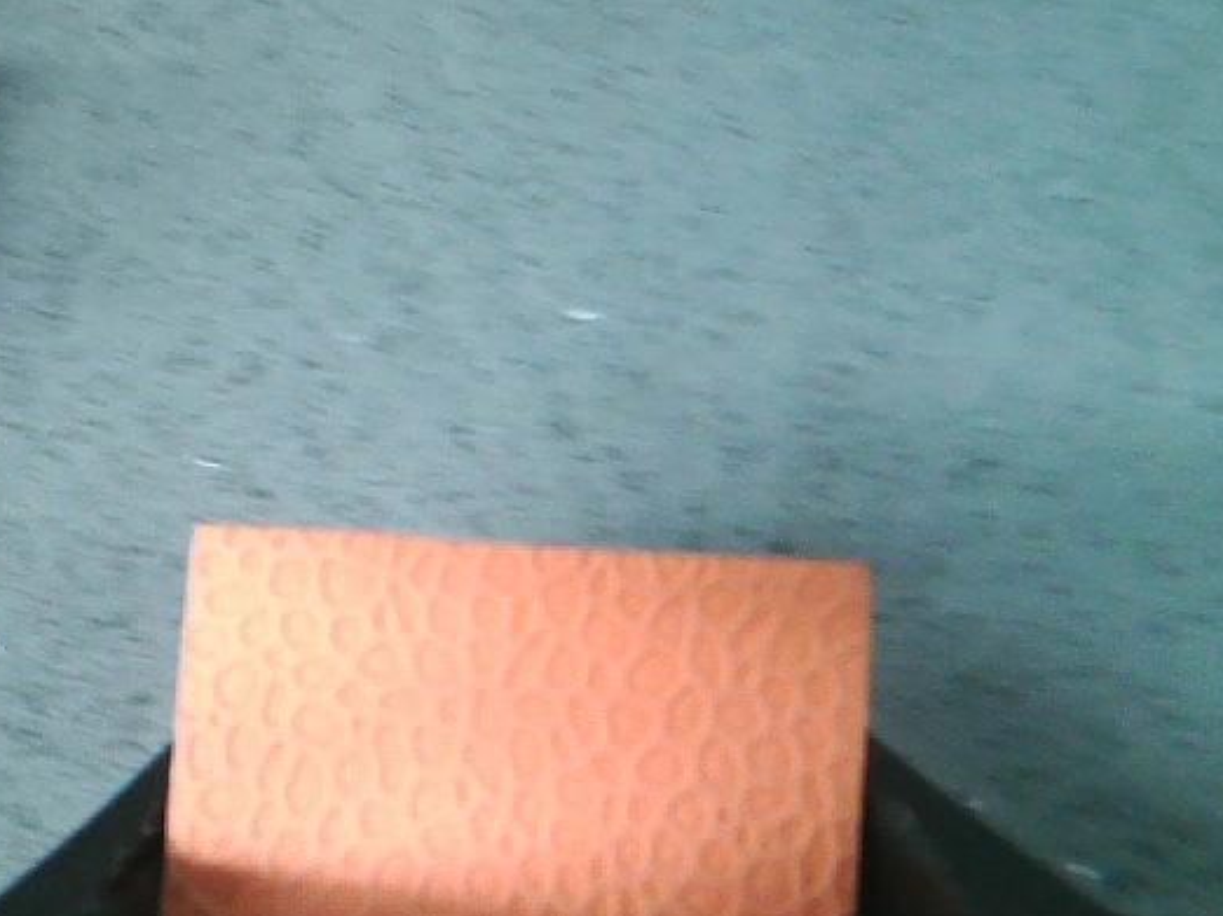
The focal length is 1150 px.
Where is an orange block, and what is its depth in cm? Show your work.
Position in the image: (511, 811)
Opposite edges: (168, 801), (856, 844)
Size in pixels = √((856 − 168)² + (844 − 801)²) = 689 px
Real size ≈ 5.0 cm
Depth = focal length × real size / size in pixels = 1150 × 5.0 / 689 = 8.3 cm
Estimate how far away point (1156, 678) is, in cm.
20.9
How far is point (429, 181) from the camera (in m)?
0.270
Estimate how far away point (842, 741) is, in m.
0.085
